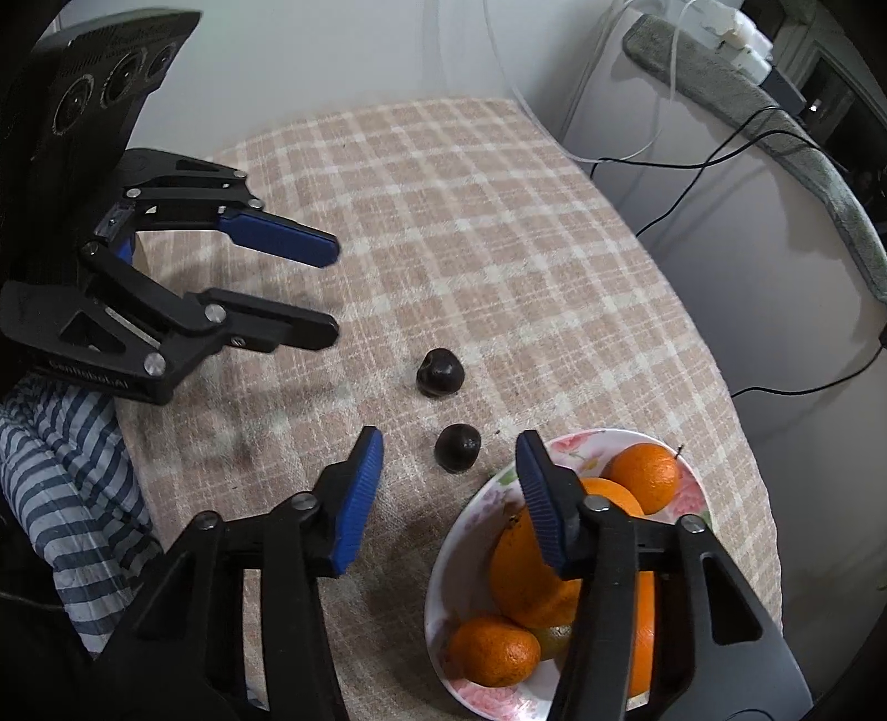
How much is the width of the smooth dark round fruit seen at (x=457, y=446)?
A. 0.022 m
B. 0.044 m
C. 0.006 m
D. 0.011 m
A. 0.022 m
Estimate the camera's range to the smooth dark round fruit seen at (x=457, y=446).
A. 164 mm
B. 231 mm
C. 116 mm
A. 164 mm
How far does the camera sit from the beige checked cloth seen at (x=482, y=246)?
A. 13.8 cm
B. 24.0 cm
B. 24.0 cm
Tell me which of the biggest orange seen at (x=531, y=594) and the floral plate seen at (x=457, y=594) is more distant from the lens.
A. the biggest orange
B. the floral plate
B. the floral plate
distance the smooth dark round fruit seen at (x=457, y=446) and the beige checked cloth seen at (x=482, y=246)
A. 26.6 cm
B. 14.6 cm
B. 14.6 cm
